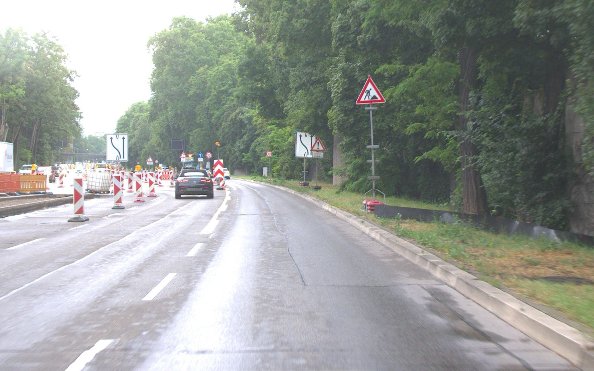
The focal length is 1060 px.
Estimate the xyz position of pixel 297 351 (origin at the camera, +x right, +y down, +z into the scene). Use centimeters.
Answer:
(2, 142, 895)

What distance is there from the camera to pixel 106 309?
38.2 ft

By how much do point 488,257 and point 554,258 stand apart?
38.2 inches

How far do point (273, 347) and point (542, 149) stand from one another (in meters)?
15.4

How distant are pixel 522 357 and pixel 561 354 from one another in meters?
0.40

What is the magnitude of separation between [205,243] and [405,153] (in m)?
25.5

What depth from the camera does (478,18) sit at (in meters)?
22.2

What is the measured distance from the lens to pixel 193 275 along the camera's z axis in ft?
48.9

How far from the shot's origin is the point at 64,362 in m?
8.33

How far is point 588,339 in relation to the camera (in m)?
8.41

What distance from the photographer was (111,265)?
16.4 meters

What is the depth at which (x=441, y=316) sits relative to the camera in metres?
11.0

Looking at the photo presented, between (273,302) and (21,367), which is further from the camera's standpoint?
(273,302)

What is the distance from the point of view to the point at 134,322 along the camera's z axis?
10.5 meters

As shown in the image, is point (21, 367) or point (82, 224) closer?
point (21, 367)

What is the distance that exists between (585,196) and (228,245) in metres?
7.93

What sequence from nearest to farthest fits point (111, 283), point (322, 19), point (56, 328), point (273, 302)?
point (56, 328) → point (273, 302) → point (111, 283) → point (322, 19)

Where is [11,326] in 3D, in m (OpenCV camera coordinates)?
(-2.72, 1.38, 10.15)

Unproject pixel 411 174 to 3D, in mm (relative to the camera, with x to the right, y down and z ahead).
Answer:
(5132, -324, 46616)

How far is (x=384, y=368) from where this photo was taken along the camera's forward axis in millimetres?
8125

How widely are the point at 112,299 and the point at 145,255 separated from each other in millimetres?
5985

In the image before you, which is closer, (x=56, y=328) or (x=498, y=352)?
(x=498, y=352)

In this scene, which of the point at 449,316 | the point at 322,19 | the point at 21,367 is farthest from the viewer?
the point at 322,19
